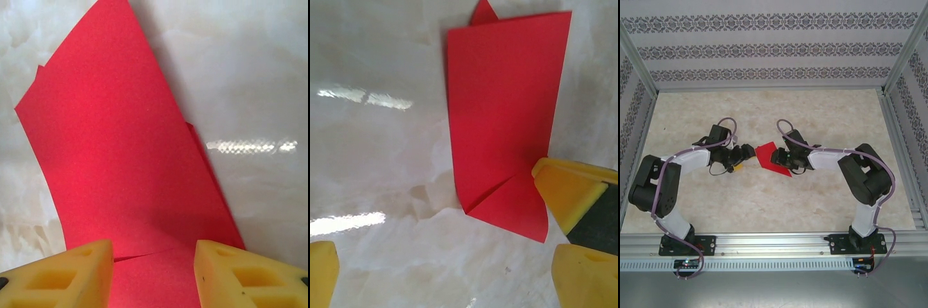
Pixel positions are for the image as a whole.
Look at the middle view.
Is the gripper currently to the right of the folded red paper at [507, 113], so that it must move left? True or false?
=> False
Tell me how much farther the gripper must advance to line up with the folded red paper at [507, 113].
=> 8.4 cm
